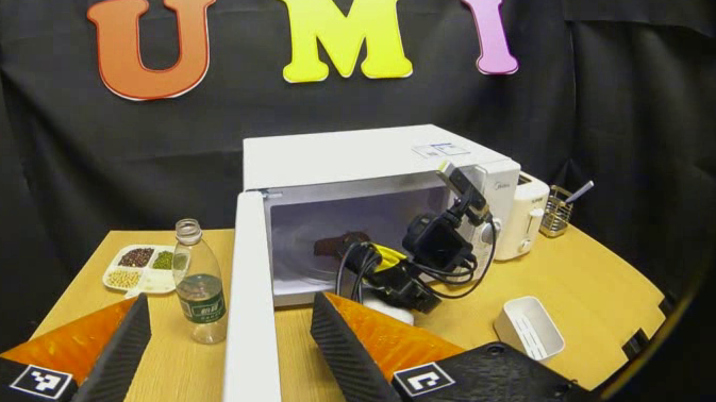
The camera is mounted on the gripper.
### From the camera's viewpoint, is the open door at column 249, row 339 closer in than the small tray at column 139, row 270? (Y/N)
Y.

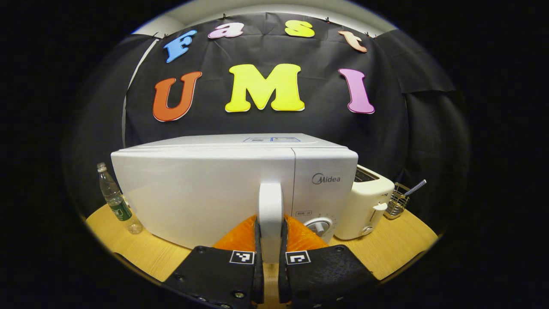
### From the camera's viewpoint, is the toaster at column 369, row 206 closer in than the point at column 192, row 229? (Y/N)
N.

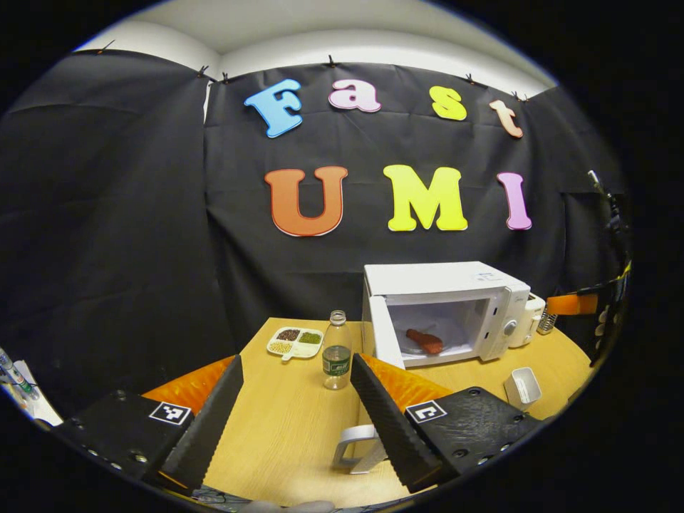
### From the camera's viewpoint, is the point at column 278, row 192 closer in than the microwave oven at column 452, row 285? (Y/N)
N.

